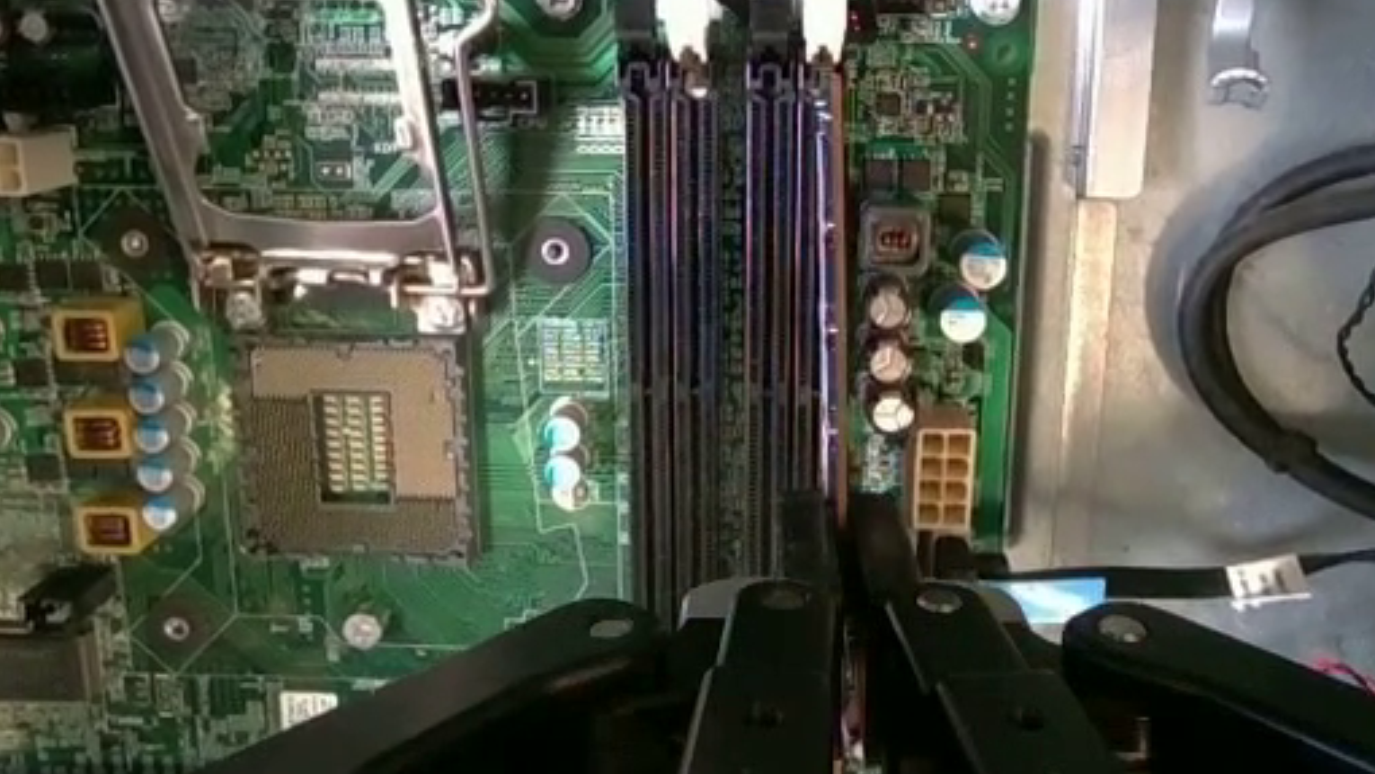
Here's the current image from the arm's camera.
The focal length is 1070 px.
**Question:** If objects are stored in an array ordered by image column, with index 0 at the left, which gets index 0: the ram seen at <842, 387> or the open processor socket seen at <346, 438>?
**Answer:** The open processor socket

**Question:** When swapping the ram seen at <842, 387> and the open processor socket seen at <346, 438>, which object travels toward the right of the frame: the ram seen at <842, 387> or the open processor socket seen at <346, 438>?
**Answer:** The open processor socket

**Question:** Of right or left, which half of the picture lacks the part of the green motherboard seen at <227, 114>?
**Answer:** Right

